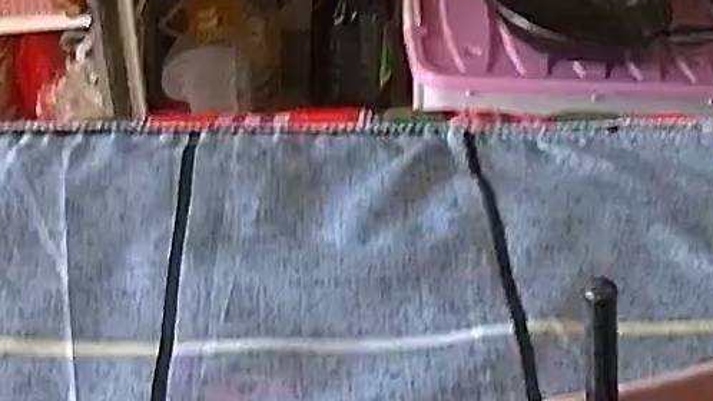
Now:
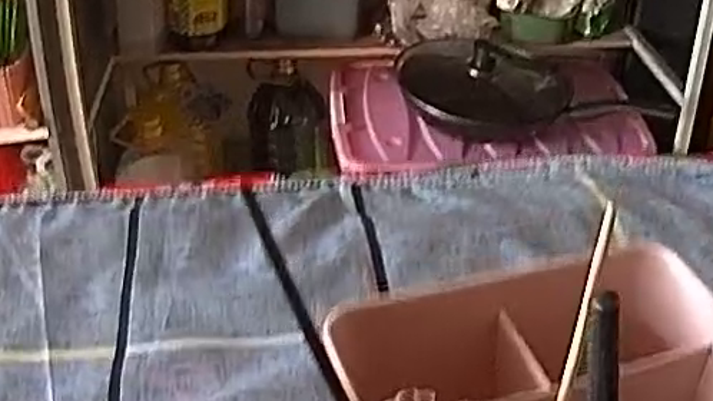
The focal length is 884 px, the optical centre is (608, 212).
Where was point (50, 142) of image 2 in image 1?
[93, 30]
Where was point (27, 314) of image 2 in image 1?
[47, 287]
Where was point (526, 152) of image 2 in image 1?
[617, 76]
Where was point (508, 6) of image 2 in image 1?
out of view
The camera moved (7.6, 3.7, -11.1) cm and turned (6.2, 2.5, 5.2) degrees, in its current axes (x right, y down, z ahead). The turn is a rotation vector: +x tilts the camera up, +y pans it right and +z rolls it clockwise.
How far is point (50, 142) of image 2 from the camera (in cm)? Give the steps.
In image 1: (93, 30)
Lens distortion: too large to triangulate
Depth: about 112.7 cm
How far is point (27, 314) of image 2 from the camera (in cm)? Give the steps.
In image 1: (47, 287)
Lens distortion: too large to triangulate
Depth: about 45.0 cm
